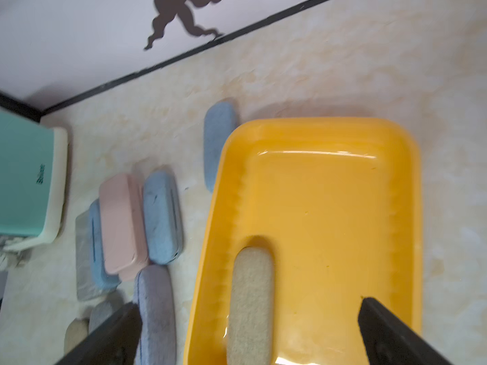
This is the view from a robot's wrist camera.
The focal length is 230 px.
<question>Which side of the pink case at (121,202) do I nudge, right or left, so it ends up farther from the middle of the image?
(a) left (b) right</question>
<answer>b</answer>
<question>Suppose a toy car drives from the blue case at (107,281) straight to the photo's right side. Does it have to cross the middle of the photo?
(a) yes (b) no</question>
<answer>a</answer>
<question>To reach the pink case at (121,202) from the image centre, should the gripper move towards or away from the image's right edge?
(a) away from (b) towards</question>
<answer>a</answer>
